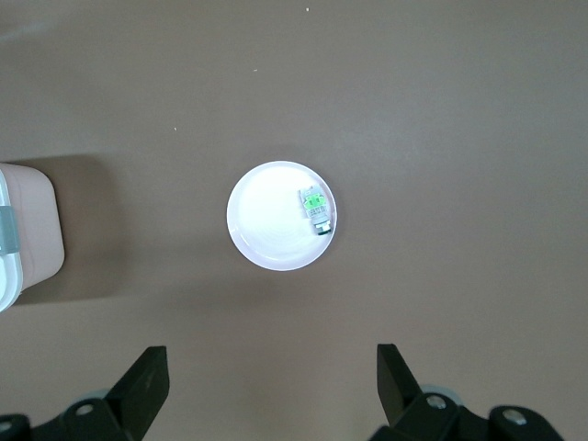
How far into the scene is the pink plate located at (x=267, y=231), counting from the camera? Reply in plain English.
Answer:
The depth of the pink plate located at (x=267, y=231) is 611 millimetres.
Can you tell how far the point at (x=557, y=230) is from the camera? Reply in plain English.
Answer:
The distance between the camera and the point at (x=557, y=230) comes out to 599 millimetres.
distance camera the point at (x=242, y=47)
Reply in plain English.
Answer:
From where the picture was taken, the point at (x=242, y=47) is about 586 millimetres away.
